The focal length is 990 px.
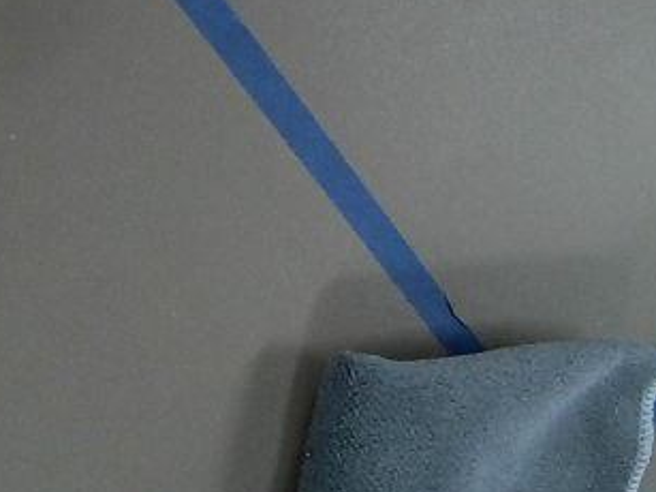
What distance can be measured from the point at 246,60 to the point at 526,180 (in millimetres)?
100

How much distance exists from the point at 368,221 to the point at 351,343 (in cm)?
3.7

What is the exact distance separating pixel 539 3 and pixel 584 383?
4.69 inches

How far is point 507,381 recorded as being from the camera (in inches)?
11.64

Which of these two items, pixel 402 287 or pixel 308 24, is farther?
pixel 402 287

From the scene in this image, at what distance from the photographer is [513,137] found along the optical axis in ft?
0.983

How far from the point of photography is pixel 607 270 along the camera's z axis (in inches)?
13.01

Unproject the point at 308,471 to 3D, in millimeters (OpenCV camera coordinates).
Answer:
(-5, 63, 290)

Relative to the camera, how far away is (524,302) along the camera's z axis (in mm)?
318

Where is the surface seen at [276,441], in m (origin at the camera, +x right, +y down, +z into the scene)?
(-0.014, 0.055, 0.293)

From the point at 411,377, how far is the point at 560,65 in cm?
10.6

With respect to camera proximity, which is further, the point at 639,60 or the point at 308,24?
the point at 639,60

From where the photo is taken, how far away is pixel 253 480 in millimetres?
293

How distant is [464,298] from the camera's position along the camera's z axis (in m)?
0.308

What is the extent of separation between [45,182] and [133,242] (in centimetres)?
2.7

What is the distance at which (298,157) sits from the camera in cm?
27.1

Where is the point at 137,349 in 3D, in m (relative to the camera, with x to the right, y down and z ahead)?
(-0.048, 0.026, 0.267)

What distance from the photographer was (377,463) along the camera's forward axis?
0.284m

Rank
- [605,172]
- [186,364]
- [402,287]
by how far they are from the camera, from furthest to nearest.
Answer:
[605,172], [402,287], [186,364]

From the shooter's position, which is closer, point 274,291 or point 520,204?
point 274,291

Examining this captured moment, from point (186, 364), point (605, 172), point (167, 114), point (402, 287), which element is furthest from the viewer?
point (605, 172)

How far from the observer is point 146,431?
0.275 m

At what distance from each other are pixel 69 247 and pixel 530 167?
0.455ft
